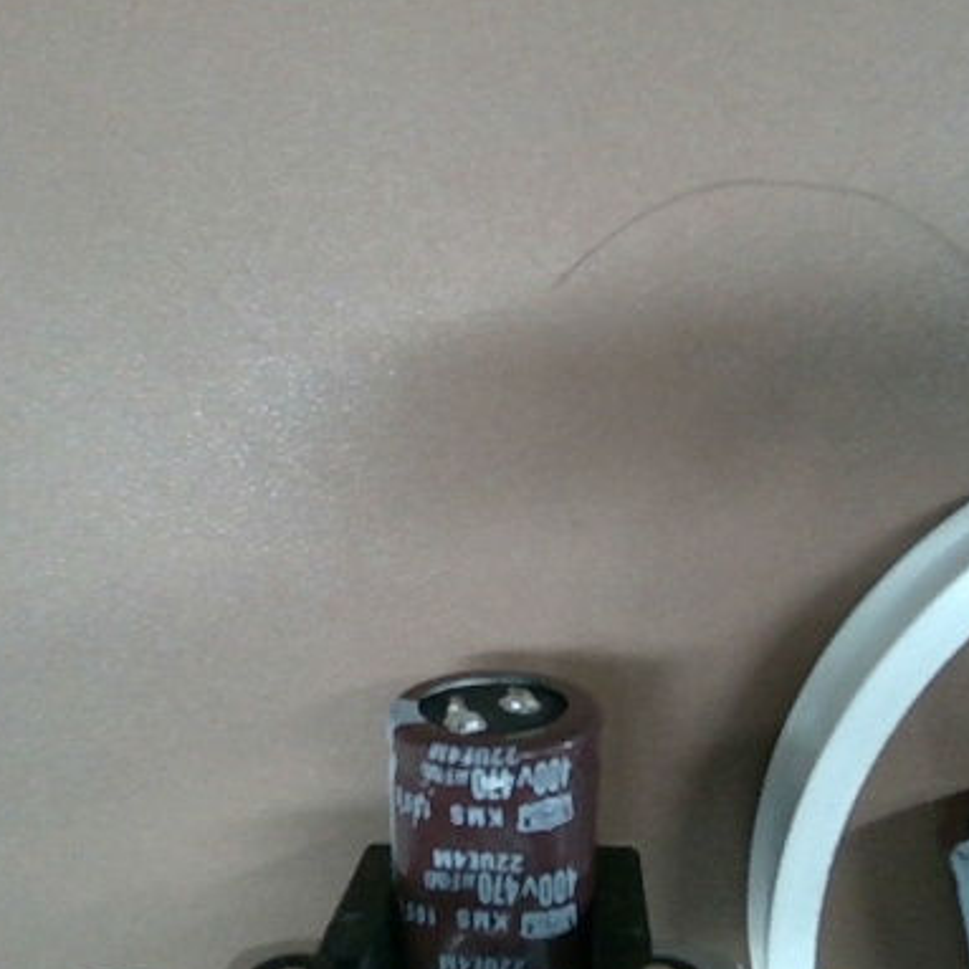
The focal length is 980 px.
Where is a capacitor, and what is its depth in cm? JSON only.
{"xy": [494, 924], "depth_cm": 13.0}
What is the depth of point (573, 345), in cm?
15.4
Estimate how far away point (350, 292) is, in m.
0.154
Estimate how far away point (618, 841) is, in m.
0.167
